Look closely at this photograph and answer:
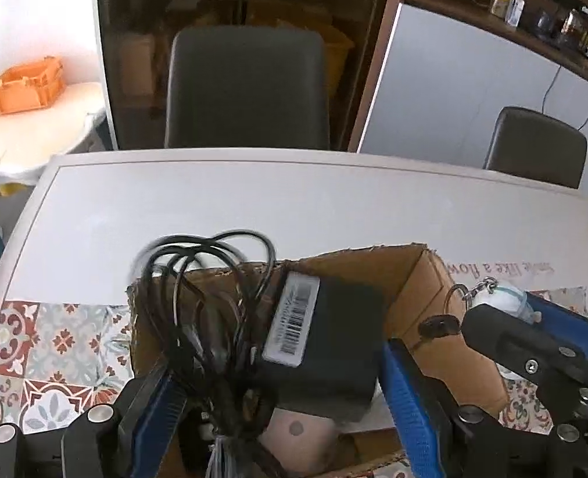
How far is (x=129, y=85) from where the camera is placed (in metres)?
1.048

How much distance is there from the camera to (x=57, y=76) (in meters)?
1.084

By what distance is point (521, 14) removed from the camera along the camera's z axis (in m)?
0.997

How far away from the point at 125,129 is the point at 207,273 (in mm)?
1118

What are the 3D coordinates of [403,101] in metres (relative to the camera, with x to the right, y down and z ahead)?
(0.339, -0.426, 1.012)

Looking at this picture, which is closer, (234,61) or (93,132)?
(234,61)

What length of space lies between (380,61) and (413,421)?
1.053 meters

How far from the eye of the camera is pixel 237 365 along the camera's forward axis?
0.108 m

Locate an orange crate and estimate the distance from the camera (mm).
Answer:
[28,85], 967 mm

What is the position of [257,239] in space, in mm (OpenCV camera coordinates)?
(-47, 0, 457)

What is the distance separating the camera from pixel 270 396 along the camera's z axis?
0.108 metres

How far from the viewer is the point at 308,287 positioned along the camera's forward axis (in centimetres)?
12.0

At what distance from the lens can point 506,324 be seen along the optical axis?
0.367ft

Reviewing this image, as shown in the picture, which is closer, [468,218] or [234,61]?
[468,218]

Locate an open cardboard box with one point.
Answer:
(429,288)

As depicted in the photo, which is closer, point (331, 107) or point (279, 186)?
point (279, 186)

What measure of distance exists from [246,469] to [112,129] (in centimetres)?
124.2

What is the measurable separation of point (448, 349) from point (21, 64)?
172.0 cm

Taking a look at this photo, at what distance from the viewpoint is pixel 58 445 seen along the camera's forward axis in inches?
2.45

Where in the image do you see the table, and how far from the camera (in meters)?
(232, 201), 0.501 meters

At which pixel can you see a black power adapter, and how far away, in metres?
[325, 341], 0.109 metres
